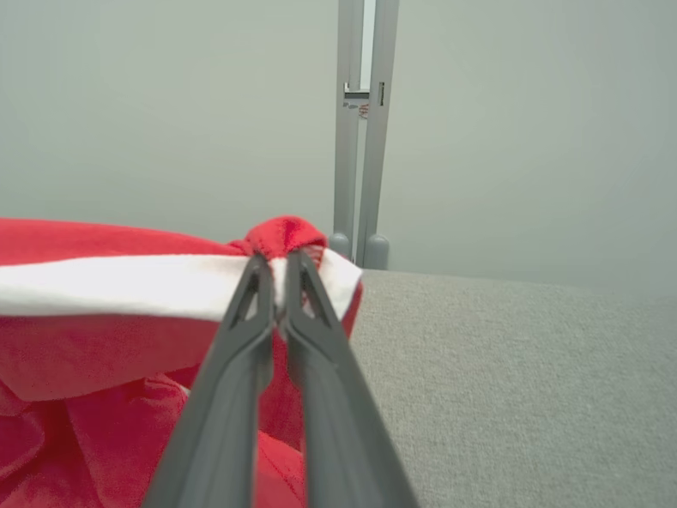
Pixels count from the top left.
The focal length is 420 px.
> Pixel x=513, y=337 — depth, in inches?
approx. 15.0 in
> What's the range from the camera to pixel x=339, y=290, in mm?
approx. 115 mm
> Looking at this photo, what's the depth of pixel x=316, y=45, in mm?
approx. 608 mm
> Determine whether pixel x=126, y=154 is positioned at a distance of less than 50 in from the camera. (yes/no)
yes
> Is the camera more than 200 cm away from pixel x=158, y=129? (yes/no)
no
